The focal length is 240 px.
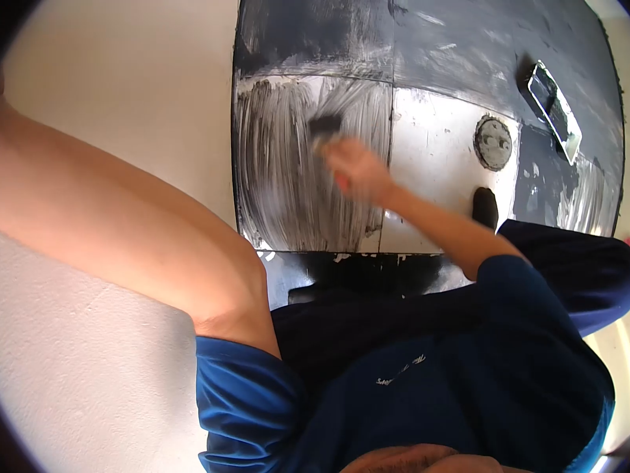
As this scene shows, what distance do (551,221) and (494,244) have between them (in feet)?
2.107

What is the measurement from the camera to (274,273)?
0.586 m

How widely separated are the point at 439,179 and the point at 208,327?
546 mm

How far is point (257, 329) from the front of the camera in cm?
18.7

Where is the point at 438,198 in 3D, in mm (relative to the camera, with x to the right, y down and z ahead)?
(294, -90, 519)

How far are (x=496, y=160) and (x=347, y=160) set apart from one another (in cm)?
44.1

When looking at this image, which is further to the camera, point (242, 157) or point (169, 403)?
point (242, 157)

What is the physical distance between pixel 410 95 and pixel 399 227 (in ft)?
1.033

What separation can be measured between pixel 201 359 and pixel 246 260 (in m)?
0.090

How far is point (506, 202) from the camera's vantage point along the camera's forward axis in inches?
20.61

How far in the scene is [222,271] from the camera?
15.4 cm

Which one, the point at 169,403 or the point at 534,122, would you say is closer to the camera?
the point at 169,403

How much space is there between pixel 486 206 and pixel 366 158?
411mm

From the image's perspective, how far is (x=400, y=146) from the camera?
0.479 m

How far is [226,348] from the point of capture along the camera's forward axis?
0.167m

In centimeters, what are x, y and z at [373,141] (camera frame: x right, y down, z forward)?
(12.3, -20.3, 47.8)

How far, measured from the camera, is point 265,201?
522 mm

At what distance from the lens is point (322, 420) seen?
176 mm

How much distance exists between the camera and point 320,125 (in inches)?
18.28

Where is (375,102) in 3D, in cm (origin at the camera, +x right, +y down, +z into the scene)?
(12.6, -28.6, 44.6)
